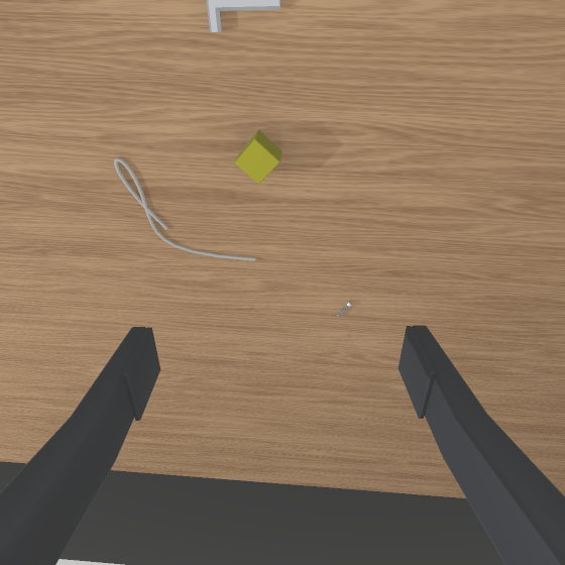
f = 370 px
The depth of the hex key located at (235, 6) is 27.1cm.
The real-world distance between pixel (304, 182) and the hex key located at (235, 6) is approximately 14.7cm.
In this image, the depth of the cube located at (258, 157) is roughly 31.9cm.
